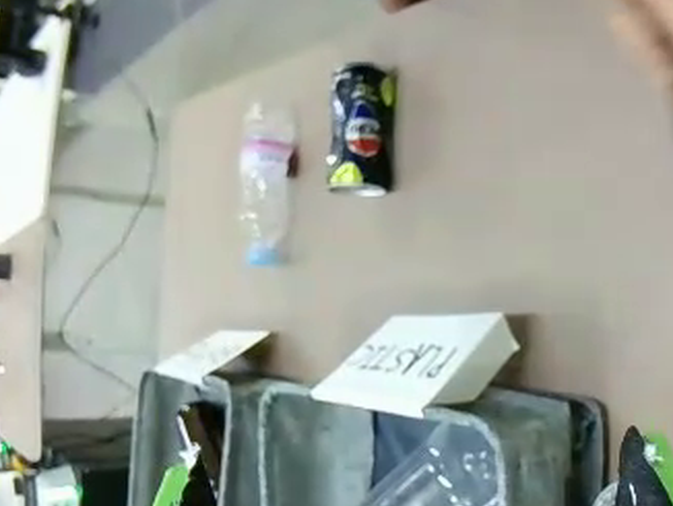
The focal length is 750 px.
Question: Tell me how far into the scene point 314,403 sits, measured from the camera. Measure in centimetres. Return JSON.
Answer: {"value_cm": 64.6}

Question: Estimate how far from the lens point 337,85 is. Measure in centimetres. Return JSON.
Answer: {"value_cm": 66.0}

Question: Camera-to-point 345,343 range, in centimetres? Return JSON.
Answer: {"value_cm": 70.4}

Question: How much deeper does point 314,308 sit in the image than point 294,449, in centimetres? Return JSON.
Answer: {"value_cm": 10.8}

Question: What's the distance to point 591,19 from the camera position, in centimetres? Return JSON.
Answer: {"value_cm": 49.3}

